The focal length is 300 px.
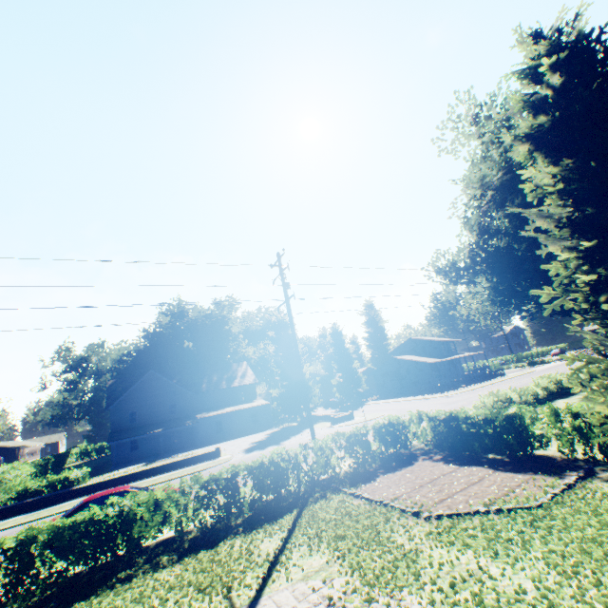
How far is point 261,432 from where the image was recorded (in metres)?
39.6

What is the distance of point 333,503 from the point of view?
10.9 metres

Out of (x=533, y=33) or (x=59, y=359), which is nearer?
(x=533, y=33)

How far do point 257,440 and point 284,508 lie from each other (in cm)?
2312

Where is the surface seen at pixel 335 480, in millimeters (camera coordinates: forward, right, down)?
(13359, 1399, 7744)

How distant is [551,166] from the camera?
24.7 feet

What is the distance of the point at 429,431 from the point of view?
52.5 ft

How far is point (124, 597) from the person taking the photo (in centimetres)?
758

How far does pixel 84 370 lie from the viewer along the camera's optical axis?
75.1m

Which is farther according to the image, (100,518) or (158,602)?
(100,518)

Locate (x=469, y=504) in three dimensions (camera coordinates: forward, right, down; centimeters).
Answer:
(870, 474, 575)

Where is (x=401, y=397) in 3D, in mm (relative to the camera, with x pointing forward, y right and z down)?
(47312, 15155, 14563)

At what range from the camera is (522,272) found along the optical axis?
20.7 m

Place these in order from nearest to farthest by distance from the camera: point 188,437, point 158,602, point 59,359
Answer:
point 158,602 → point 188,437 → point 59,359

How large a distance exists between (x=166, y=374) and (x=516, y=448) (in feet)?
157

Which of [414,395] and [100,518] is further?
[414,395]

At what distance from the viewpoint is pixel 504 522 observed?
7.45 m

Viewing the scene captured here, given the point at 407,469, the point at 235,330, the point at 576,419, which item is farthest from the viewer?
the point at 235,330

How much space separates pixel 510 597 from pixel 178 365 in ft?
206

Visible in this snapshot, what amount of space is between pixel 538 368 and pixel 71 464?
3176 inches

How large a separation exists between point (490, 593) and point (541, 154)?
993 centimetres

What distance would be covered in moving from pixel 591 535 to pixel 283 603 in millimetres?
6540

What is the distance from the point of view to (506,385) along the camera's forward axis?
35.7m
